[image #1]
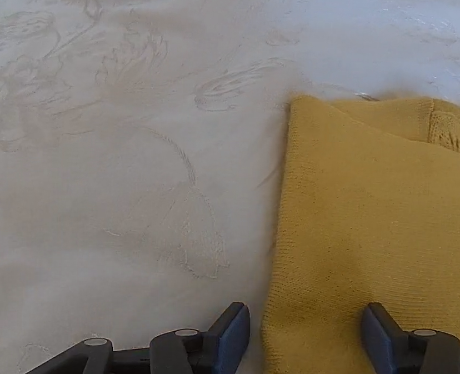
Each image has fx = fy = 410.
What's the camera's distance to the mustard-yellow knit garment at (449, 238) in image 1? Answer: It's 0.151 meters away.
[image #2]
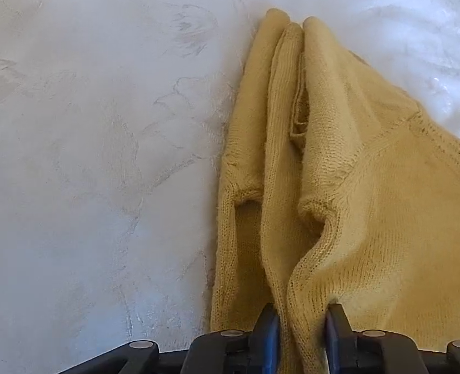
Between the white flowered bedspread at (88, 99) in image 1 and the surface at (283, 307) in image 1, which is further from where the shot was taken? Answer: I think the white flowered bedspread at (88, 99) in image 1.
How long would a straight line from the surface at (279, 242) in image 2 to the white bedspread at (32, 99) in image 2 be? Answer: About 0.120 meters.
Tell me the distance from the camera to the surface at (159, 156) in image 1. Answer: The camera is 0.182 meters from the surface at (159, 156) in image 1.
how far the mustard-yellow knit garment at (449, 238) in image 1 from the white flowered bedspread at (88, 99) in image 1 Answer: About 0.184 meters apart.
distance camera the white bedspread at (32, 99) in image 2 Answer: Around 0.161 meters.
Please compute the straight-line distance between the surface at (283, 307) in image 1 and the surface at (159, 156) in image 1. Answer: Around 0.085 meters.
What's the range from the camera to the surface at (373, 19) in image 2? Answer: Approximately 0.357 meters.
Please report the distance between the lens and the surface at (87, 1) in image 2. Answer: I'd say 0.198 meters.
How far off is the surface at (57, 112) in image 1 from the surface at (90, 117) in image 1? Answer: Approximately 0.020 meters.
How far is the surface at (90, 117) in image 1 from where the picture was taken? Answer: The depth is 0.196 meters.
